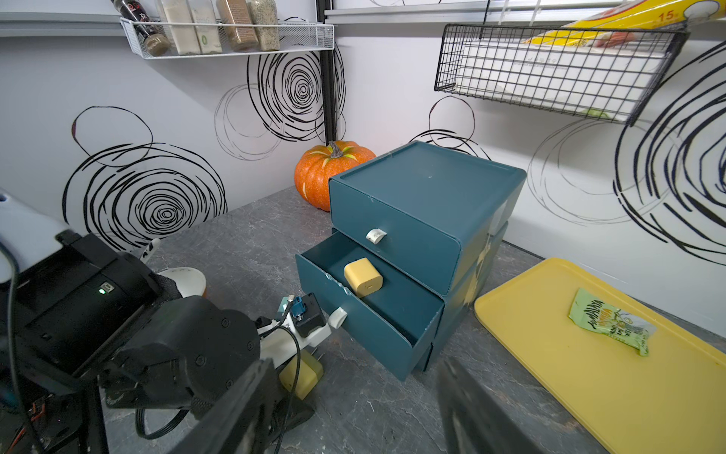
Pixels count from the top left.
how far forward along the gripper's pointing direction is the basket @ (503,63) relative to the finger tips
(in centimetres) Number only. 35.4
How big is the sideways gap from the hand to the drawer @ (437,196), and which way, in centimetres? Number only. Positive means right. +9.4
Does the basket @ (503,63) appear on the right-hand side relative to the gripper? yes
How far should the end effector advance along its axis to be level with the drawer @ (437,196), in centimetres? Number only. 22.0
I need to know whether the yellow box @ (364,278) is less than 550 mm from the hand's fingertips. yes
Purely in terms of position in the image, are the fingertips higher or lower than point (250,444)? higher
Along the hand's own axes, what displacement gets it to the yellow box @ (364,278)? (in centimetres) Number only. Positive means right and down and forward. (+0.9, +11.9, +20.8)
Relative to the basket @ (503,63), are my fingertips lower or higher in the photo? lower
